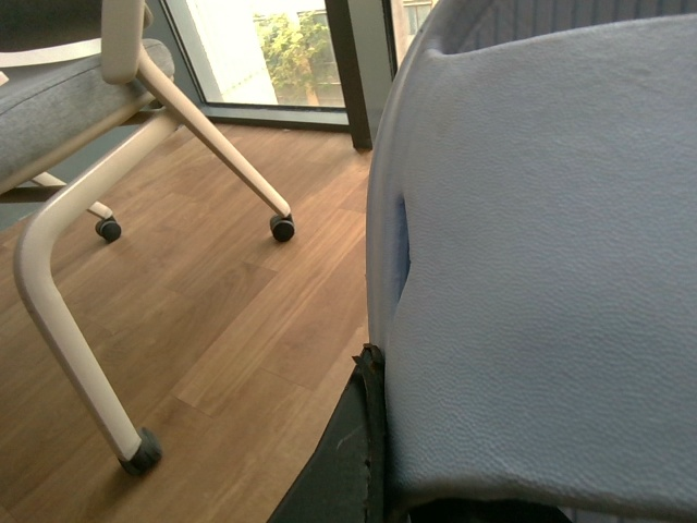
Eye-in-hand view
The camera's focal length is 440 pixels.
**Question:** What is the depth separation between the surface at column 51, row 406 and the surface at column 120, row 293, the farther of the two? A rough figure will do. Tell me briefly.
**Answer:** Close to 21 centimetres.

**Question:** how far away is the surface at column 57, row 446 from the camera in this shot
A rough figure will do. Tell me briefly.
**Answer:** Looks like 69 centimetres.

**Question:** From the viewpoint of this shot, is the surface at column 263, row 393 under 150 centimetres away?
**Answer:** Yes

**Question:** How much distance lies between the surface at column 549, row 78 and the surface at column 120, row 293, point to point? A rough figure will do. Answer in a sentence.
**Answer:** My estimate is 104 centimetres.

